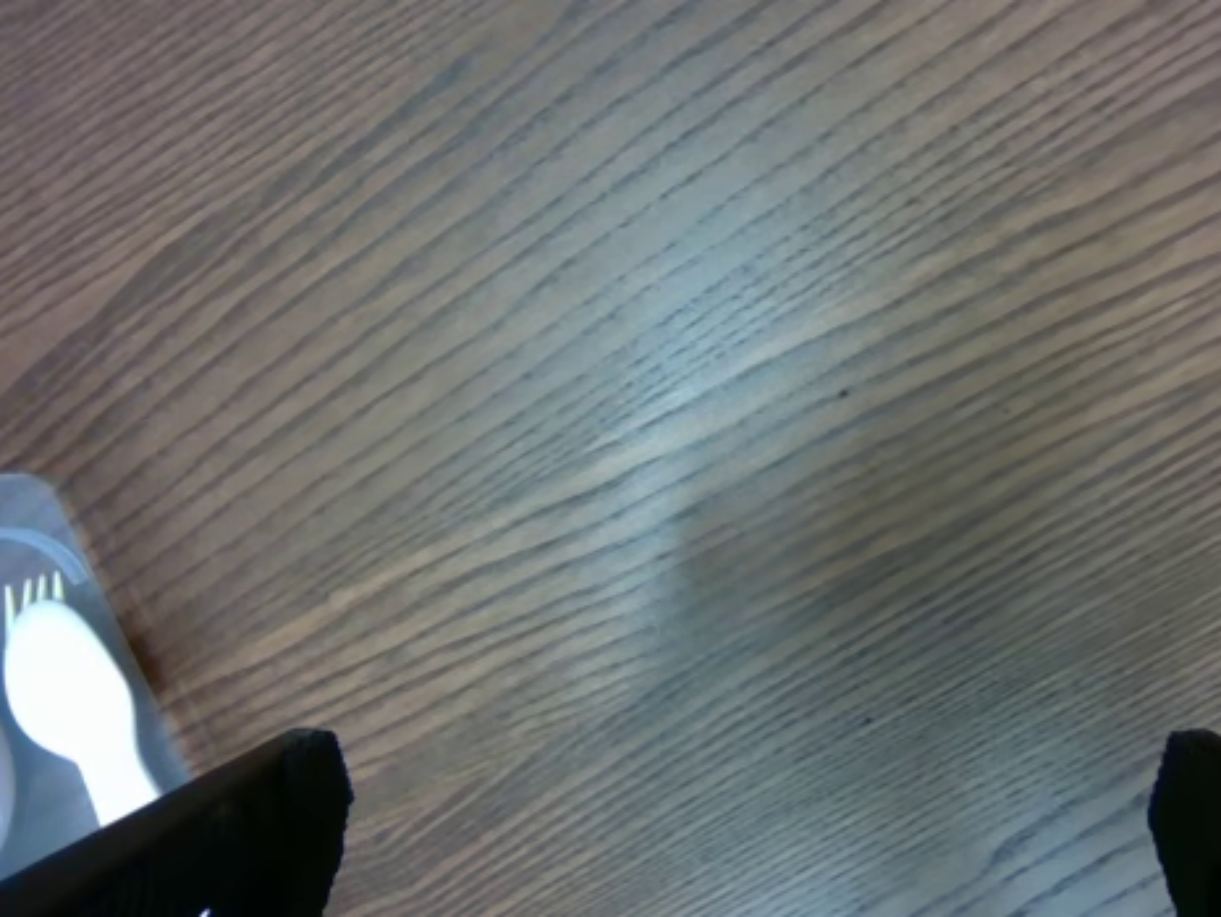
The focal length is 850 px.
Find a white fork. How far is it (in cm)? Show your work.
Pixel: (72, 692)
Endpoints: (30, 736), (125, 681)
Apparent span = √((125 - 30)² + (736 - 681)²) = 110 px
Real span ≈ 3.4 cm
Distance = focal length · real span / apparent span = 850 · 3.4 / 110 = 26.3 cm
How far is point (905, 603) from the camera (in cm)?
25.2
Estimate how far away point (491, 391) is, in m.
0.26
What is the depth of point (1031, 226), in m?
0.24
